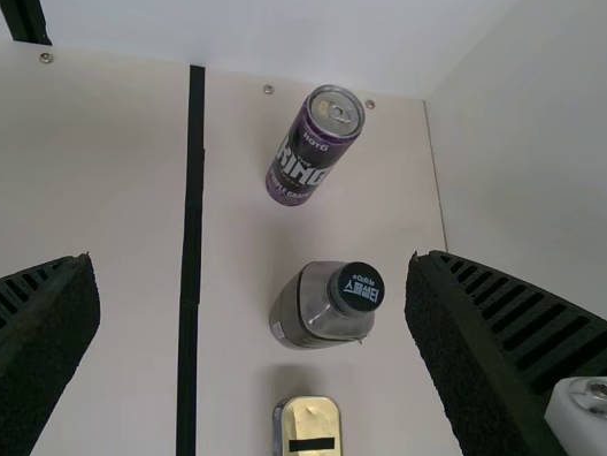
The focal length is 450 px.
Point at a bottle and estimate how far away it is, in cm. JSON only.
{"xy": [328, 303], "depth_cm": 34.5}
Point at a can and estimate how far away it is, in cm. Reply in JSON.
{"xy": [328, 122], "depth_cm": 39.2}
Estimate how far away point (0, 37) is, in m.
0.496
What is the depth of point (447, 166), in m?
0.578
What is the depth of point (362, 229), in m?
0.541
